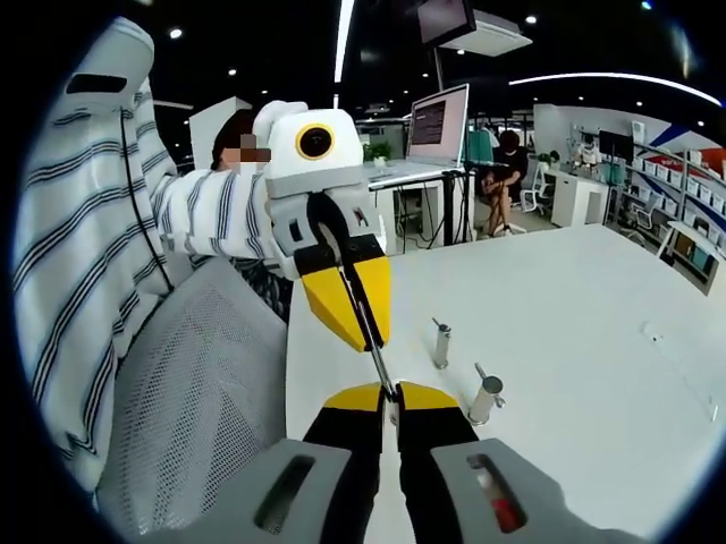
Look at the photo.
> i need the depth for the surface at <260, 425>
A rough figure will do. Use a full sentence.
Relative to the camera, the surface at <260, 425> sits at a depth of 8in.
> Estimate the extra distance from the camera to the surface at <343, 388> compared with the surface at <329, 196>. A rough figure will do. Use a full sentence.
From the camera, the surface at <343, 388> is more distant than the surface at <329, 196> by 3in.
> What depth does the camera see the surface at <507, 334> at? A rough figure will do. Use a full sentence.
Relative to the camera, the surface at <507, 334> sits at a depth of 12in.
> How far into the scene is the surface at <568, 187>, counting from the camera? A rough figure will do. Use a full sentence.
From the viewpoint of this photo, the surface at <568, 187> is 89in away.
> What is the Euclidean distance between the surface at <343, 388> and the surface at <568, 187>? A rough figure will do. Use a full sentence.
The actual distance between the surface at <343, 388> and the surface at <568, 187> is close to 137in.
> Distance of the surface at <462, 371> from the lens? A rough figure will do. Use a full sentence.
The camera sees the surface at <462, 371> at a depth of 10in.
